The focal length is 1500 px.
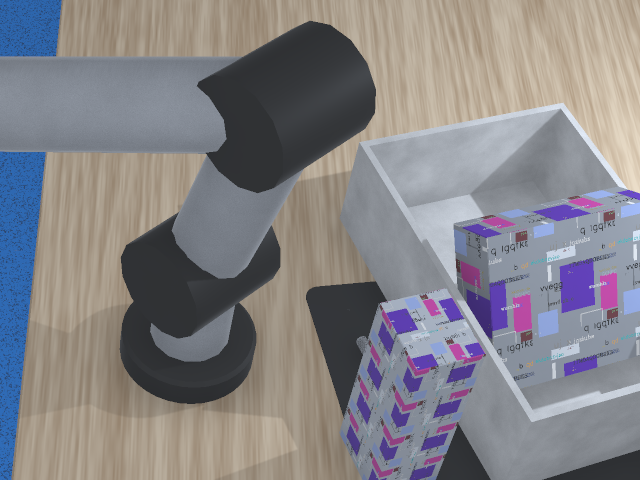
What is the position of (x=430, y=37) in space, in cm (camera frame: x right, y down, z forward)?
(14.3, -26.1, 193.3)

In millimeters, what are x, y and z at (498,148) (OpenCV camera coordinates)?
(202, -104, 1698)

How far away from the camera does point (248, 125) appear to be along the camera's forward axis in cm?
117.3

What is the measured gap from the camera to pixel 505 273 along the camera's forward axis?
1472 mm

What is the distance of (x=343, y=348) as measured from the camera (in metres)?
1.559

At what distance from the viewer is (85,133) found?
1.216 m

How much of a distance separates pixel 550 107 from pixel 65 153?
0.549 m

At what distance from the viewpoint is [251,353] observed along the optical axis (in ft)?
4.901

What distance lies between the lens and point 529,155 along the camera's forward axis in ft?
5.690

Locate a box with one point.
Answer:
[555, 283]

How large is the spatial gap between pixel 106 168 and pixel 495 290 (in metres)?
0.479

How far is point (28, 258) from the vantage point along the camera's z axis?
7.945 ft

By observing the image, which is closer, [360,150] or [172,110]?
[172,110]

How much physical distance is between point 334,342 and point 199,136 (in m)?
0.421

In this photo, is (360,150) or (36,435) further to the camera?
(360,150)

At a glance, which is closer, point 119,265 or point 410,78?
point 119,265

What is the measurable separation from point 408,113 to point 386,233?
28.8 cm

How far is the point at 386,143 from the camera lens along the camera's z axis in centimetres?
160.6
